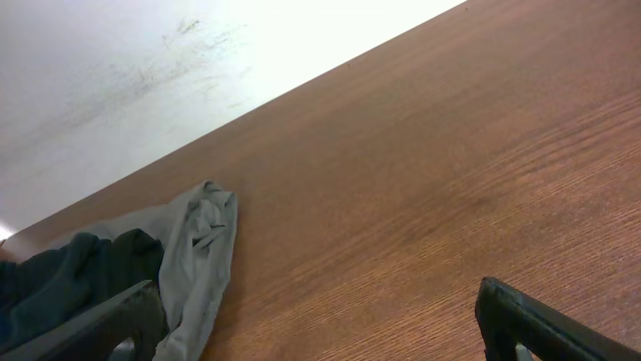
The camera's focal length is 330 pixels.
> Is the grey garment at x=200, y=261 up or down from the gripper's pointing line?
down
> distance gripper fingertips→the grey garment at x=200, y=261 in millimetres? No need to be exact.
245
